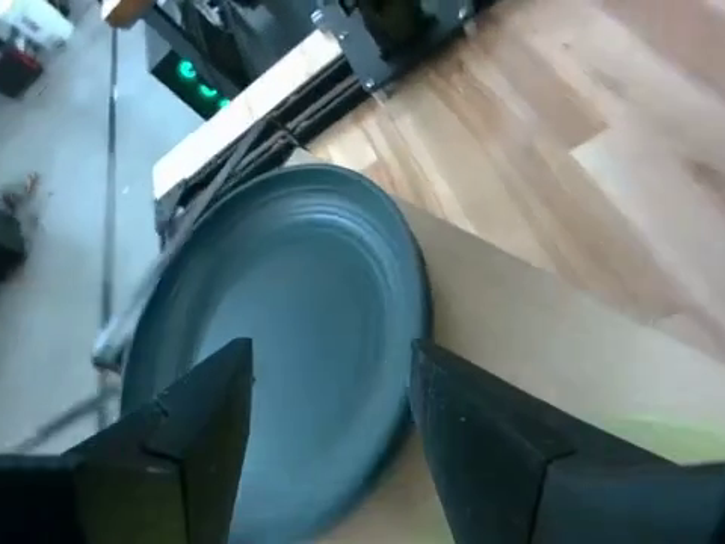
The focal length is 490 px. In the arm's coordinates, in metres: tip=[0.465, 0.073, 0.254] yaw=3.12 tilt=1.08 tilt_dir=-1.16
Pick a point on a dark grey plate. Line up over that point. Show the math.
Dark grey plate: pixel (295, 274)
Where the gripper would land: (594, 505)
Gap right in the picture ≈ -0.076 m
Gap up in the picture ≈ 0.097 m
Picture right, in the arm's axes = (cos(yaw), sin(yaw)) = (cos(3.12), sin(3.12)) = (-1.000, 0.022)
Picture up, in the arm's axes = (-sin(yaw), cos(yaw)) = (-0.022, -1.000)
Move = gap right × picture right + gap up × picture up = -0.076 × (-1.000, 0.022) + 0.097 × (-0.022, -1.000) = (0.074, -0.099) m
New position = tip + move = (0.465, 0.073) + (0.074, -0.099) = (0.539, -0.026) m
Length of the move = √(0.074² + (-0.099)²) = 0.124 m
Lined up before moving (within 0.02 m)? 0.124 ≥ 0.02, so no
